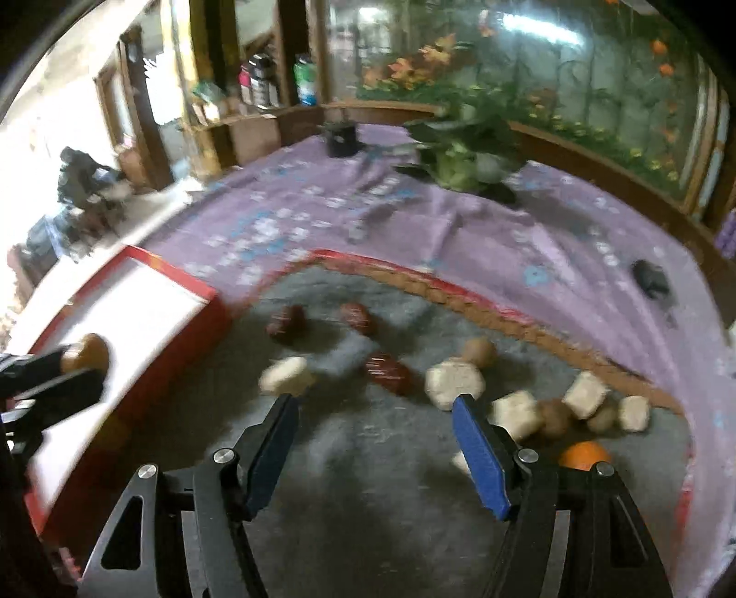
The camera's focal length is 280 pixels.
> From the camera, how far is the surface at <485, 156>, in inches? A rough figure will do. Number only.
10
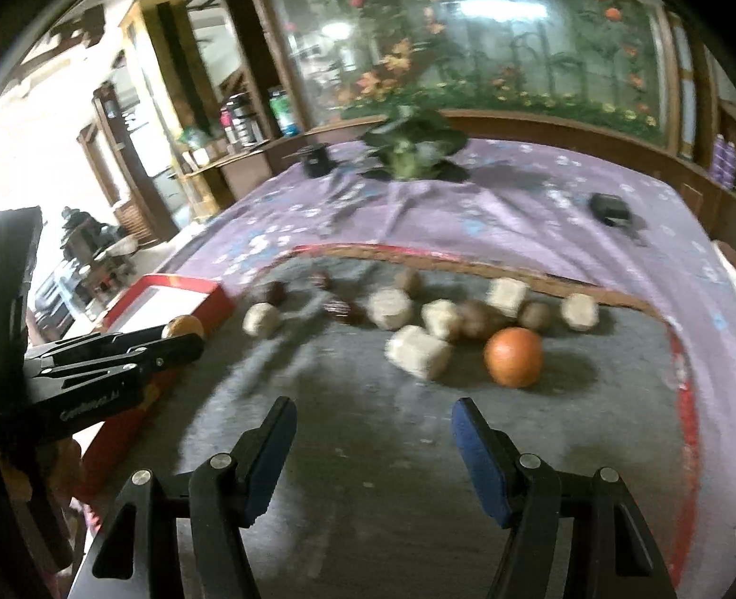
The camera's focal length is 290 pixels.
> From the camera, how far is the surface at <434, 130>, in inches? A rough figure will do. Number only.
13
